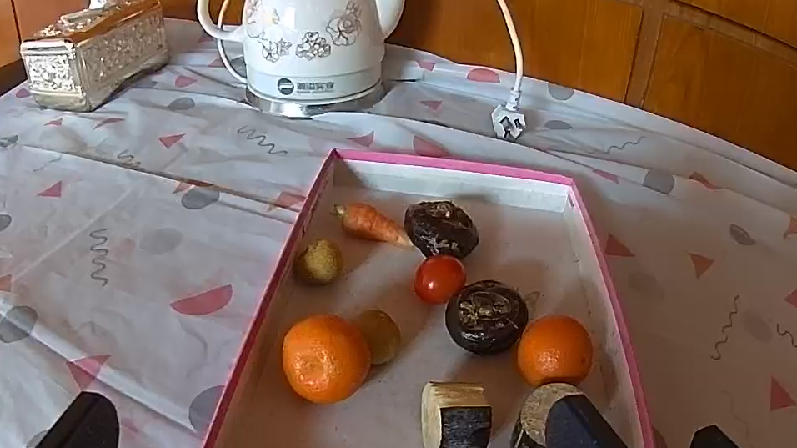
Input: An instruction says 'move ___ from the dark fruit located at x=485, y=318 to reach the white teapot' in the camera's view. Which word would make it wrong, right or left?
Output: Right
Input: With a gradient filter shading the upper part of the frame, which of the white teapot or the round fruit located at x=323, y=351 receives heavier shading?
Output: The white teapot
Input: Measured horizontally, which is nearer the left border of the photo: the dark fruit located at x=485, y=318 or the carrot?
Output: The carrot
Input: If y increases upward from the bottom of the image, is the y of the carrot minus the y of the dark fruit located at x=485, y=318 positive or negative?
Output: Positive
